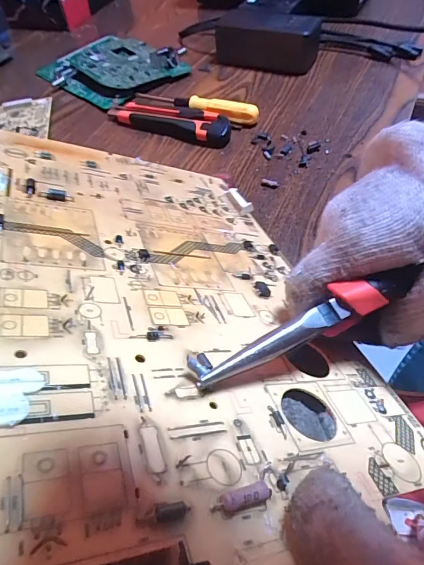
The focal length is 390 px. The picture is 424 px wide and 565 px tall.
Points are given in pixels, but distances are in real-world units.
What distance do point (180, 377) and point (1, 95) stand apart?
25.45 inches

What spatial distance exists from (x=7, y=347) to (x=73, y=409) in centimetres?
3.2

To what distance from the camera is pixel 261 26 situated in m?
0.48

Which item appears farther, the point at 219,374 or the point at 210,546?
the point at 219,374

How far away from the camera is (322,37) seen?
0.53 meters

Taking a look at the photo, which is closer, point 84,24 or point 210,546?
point 210,546

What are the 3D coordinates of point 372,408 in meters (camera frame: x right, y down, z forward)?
(0.070, 0.055, 0.172)

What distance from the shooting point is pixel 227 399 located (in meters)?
0.14

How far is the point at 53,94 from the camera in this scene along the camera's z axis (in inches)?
20.92

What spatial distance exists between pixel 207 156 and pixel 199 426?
0.33m

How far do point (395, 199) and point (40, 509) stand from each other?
0.16 m

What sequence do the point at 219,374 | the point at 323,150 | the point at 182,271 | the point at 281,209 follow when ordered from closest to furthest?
the point at 219,374
the point at 182,271
the point at 281,209
the point at 323,150

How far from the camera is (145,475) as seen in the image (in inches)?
4.37

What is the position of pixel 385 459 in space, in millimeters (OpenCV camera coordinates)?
(67, 68, 150)

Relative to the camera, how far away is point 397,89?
17.61 inches

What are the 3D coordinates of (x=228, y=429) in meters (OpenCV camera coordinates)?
(0.006, 0.050, 0.134)

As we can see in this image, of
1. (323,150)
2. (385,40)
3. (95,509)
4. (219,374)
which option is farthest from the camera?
(385,40)

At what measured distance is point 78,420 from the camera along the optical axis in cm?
11.7

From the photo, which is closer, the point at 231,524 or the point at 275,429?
the point at 231,524

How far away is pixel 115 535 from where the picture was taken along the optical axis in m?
0.10

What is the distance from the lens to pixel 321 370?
7.05 inches

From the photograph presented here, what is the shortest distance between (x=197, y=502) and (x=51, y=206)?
0.547 feet

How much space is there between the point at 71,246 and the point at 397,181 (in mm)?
148
